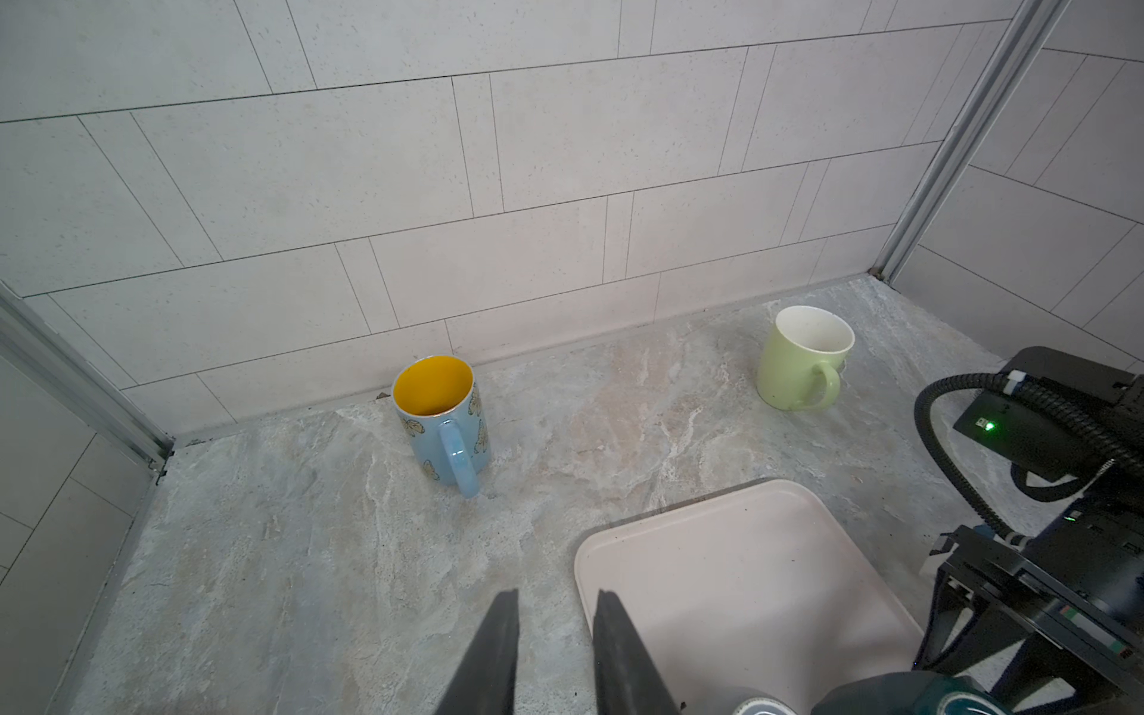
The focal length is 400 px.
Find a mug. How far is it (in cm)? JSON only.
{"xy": [435, 385], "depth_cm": 44.2}
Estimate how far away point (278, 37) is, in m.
0.335
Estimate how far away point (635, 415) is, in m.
0.520
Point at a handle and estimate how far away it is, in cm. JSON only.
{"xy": [450, 433], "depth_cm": 37.6}
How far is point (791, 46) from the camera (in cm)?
46.4
